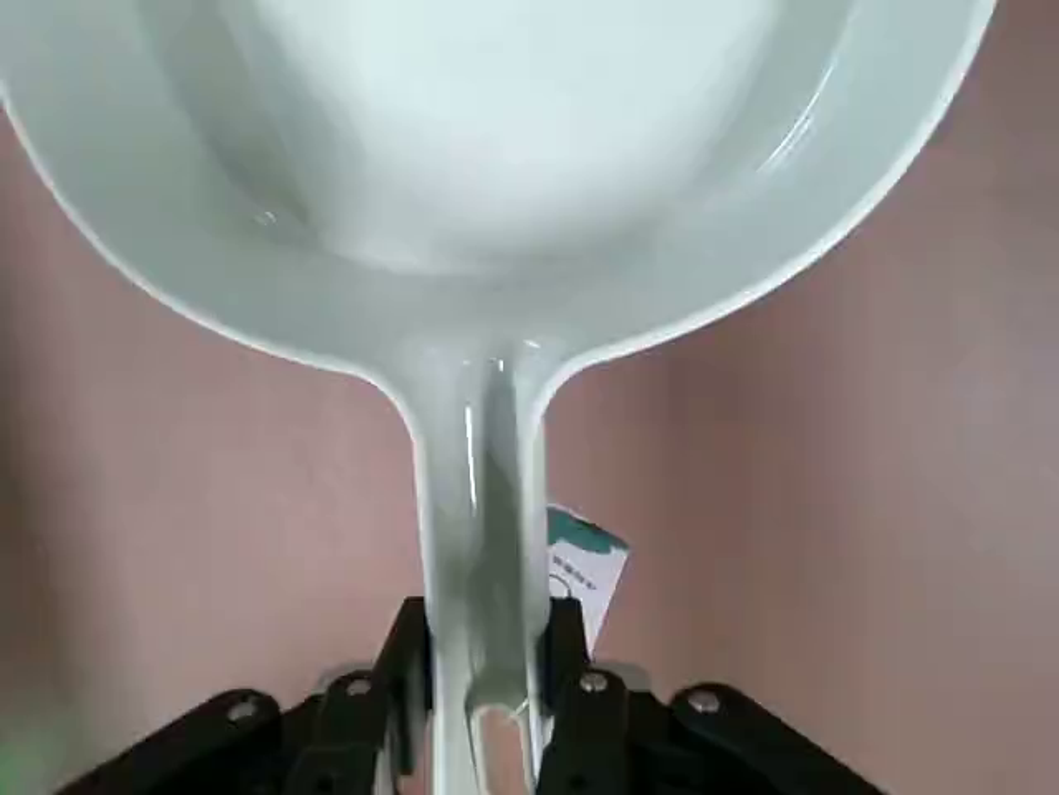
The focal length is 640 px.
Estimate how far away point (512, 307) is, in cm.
17.5
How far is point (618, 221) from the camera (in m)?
0.187
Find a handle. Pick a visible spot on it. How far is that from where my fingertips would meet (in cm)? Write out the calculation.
Where the fingertips would meet: pixel (496, 625), depth ~ 15.6 cm
Handle: pixel (472, 418), depth ~ 14.9 cm
Ahead = object depth - fingertip depth = 14.9 - 15.6 = -0.7 cm
Right of the fingertips ~ -0.5 cm
Down from the fingertips ~ -5.0 cm
Total distance = sqrt(ahead**2 + right**2 + down**2) = sqrt((-0.7)**2 + (-0.5)**2 + (-5.0)**2) = 5.1 cm
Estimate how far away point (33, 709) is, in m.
0.619
